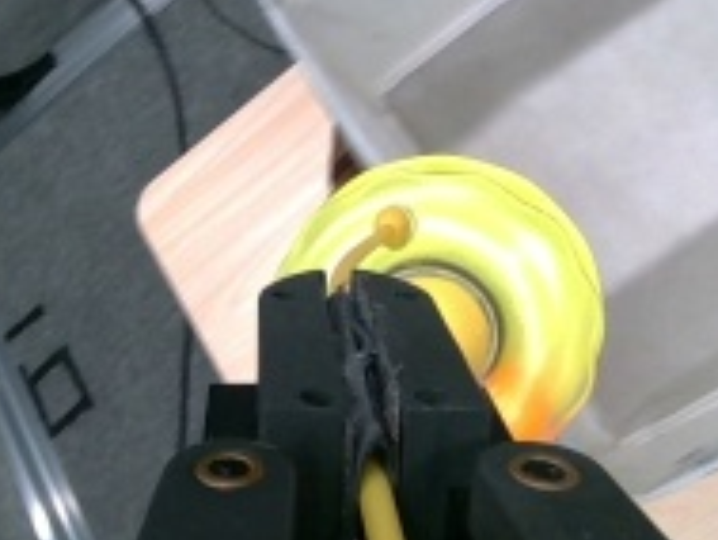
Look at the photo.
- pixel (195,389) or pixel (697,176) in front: pixel (697,176)
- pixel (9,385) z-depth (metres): 1.41
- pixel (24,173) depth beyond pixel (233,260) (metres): 0.87
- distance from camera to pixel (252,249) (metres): 0.57
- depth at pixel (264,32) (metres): 1.31
